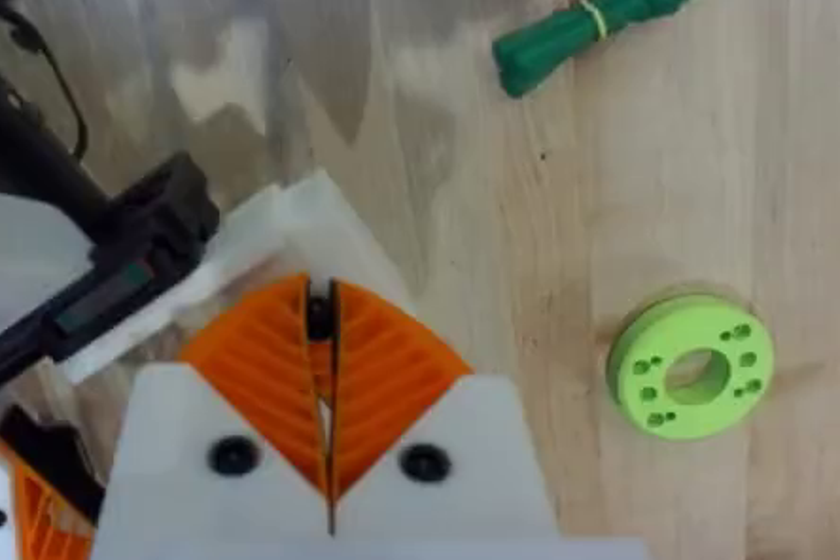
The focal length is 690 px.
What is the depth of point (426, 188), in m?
0.370
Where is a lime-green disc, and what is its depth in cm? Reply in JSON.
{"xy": [695, 326], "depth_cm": 38.4}
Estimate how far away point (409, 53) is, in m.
0.342
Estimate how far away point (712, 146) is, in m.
0.365
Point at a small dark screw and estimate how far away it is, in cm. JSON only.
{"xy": [426, 464], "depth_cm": 13.9}
